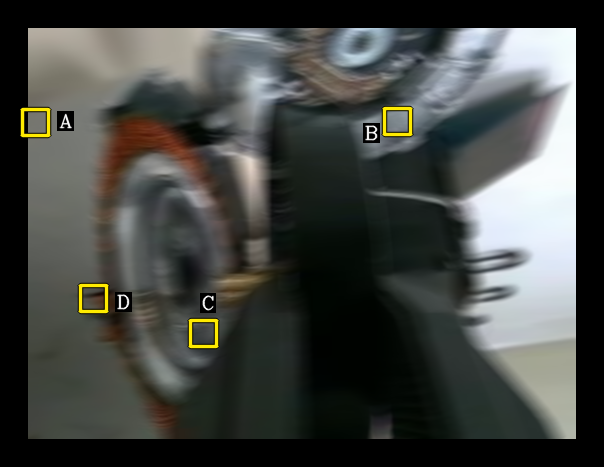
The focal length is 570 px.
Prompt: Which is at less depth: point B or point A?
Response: point A

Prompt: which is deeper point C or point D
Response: point C

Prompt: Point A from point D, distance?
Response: 3.8 centimeters

